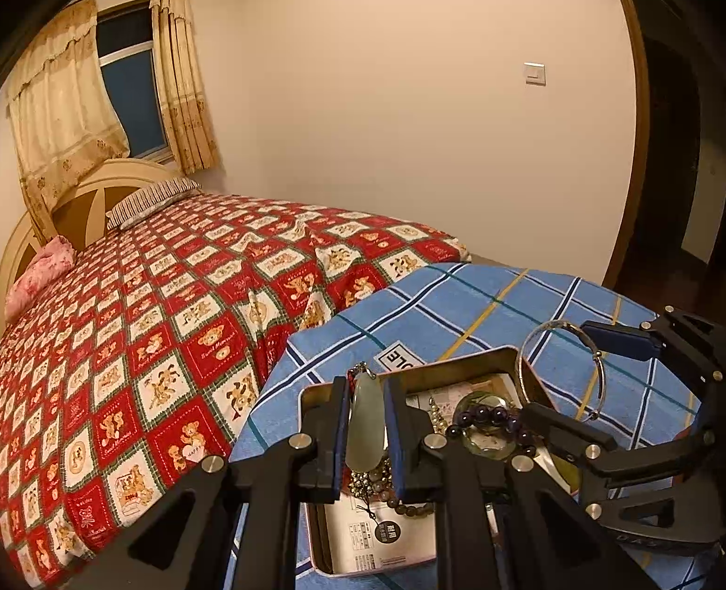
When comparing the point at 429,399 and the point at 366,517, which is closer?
the point at 366,517

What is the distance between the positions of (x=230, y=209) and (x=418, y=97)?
978mm

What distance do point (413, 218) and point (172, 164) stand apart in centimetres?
167.3

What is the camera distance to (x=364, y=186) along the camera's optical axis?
1617 millimetres

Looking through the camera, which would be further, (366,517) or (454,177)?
(454,177)

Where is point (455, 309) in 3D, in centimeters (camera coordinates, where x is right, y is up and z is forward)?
(11.2, -1.6, 33.5)

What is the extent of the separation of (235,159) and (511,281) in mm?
2232

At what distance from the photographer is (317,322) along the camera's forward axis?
0.360 meters

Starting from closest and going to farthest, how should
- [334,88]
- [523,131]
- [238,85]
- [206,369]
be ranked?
[206,369], [523,131], [334,88], [238,85]

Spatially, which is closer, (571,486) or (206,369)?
(571,486)

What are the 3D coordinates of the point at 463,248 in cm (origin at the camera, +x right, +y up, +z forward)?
(21.2, 10.0, 57.7)

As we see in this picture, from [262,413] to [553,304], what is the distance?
367 mm

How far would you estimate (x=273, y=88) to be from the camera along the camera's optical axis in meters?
1.586

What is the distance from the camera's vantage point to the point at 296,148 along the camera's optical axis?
1.786m

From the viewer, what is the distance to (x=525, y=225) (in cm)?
112.1

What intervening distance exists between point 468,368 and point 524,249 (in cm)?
118.3

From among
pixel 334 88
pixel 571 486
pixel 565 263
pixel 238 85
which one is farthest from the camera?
pixel 238 85

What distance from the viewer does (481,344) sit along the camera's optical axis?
29.2 centimetres

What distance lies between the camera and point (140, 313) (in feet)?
1.435

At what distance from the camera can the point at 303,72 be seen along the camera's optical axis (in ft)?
4.510

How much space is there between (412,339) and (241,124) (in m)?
2.295

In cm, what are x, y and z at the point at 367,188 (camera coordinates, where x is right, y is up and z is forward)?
(2.6, 62.4, 161.3)

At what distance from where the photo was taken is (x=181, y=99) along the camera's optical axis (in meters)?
1.305
